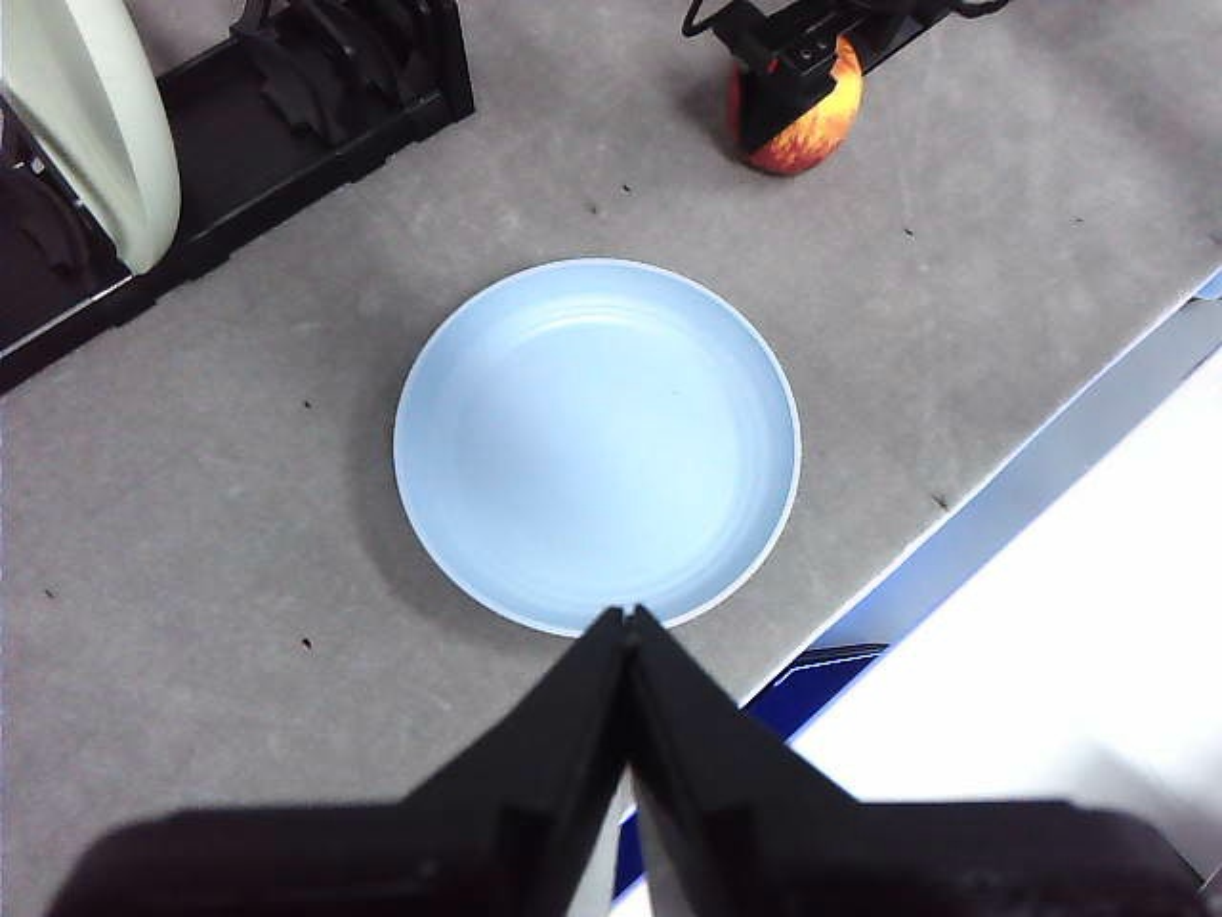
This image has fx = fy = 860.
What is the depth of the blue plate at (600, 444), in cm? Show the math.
Physical size ≈ 19.9 cm
Edge pixels: (396, 464), (797, 425)
Size in the image = √((797 - 396)² + (464 - 425)²) = 403 px
Depth = focal length · physical size / size in the image = 860 · 19.9 / 403 = 42.5 cm
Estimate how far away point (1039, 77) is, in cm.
54.6
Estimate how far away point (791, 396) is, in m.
0.438
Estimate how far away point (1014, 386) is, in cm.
47.1
